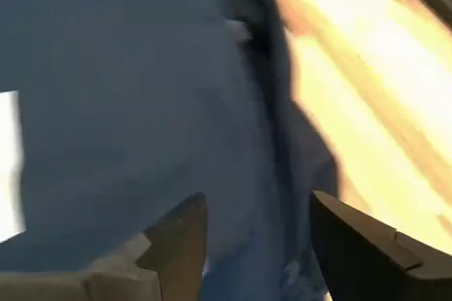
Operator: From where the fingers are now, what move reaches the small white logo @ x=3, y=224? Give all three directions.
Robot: Move 0.165 metres to the left, 0.065 metres down and 0.085 metres forward.
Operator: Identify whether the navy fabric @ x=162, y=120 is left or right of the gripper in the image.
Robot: The answer is left.
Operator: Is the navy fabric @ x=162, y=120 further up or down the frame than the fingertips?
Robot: In the frame, the navy fabric @ x=162, y=120 appears further up.
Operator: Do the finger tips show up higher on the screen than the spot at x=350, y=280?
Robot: Yes.
